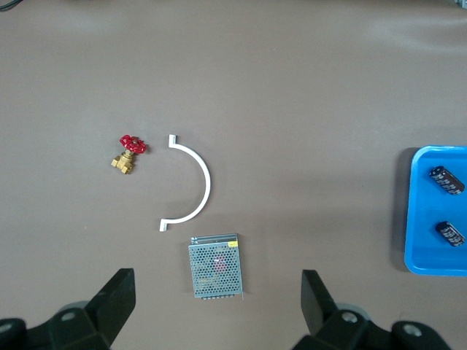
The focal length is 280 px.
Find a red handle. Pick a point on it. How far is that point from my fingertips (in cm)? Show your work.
Where the fingertips would meet: pixel (218, 284), depth ≈ 16.4 cm
Red handle: pixel (136, 146), depth ≈ 54.9 cm
Forward = object depth − fingertip depth = 54.9 − 16.4 = 38.5 cm
Right of the fingertips ≈ -18.2 cm
Down from the fingertips ≈ -12.4 cm
Total distance = √(forward² + right² + down²) = √(38.5² + (-18.2)² + (-12.4)²) = 44.4 cm
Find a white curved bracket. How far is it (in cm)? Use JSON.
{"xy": [172, 138], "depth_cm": 56.3}
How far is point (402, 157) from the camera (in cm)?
58.6
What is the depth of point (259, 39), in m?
0.571
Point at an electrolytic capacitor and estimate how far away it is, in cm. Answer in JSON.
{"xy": [445, 179], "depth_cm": 55.9}
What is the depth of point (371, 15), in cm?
56.7
